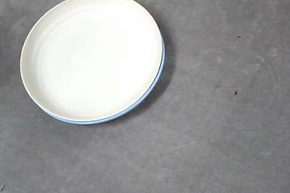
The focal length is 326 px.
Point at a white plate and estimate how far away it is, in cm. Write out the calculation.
Pixel: (92, 57)
Endpoints: (42, 109), (143, 7)
Span in the image = √((143 - 42)² + (109 - 7)²) = 144 px
Physical span ≈ 20.0 cm
Depth = focal length × physical span / span in the image = 326 × 20.0 / 144 = 45.3 cm
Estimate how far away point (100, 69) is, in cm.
46.6
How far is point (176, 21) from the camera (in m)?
0.483
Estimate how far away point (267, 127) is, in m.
0.394
